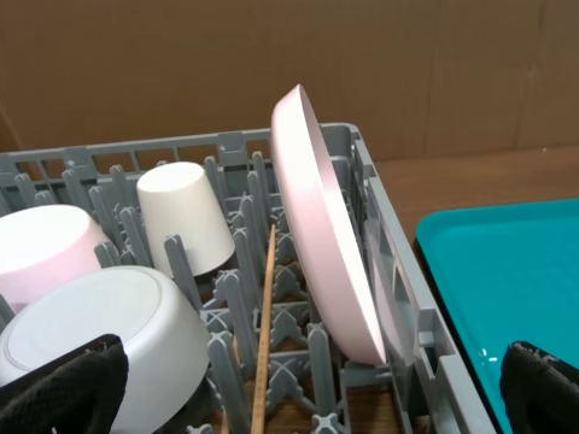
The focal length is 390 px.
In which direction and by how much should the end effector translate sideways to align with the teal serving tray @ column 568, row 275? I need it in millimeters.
Approximately 229 mm to the right.

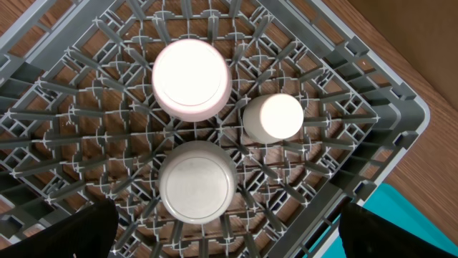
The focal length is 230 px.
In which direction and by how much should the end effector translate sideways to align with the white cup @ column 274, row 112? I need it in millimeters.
Approximately 56 mm to the right.

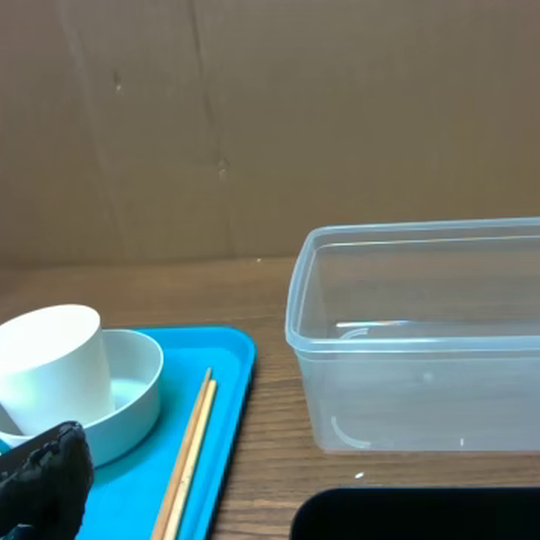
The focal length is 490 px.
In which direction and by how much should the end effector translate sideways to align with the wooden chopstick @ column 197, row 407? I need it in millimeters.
Approximately 98 mm to the left.

